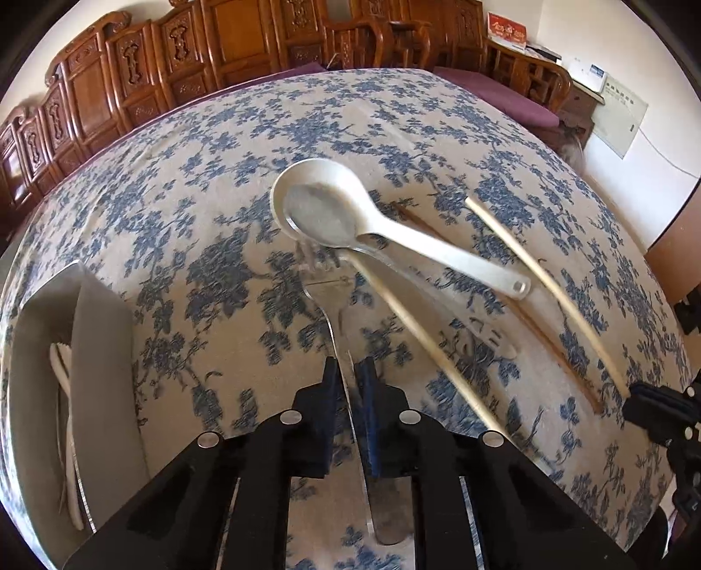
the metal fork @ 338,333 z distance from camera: 0.14 metres.
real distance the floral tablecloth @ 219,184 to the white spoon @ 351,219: 0.14 metres.
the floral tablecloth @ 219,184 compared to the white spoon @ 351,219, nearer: The white spoon.
